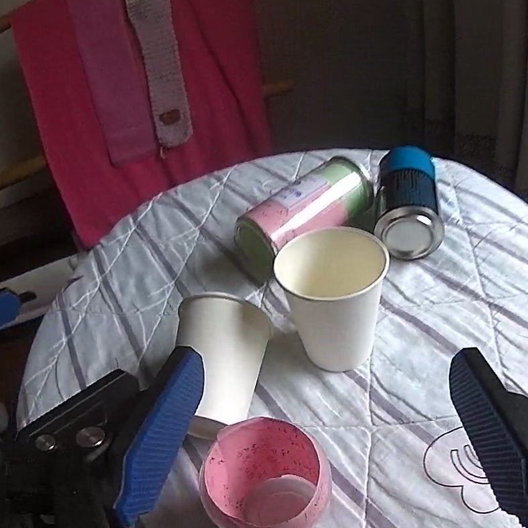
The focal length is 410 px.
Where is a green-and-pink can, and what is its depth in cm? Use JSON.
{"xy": [333, 192], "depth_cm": 38.8}
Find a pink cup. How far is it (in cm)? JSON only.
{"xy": [263, 479], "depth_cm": 22.6}
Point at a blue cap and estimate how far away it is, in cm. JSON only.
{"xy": [404, 156], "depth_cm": 41.0}
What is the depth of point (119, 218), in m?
1.150
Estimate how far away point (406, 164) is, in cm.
40.0
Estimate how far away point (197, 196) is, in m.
0.516
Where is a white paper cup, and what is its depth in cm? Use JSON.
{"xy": [330, 274], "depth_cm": 28.7}
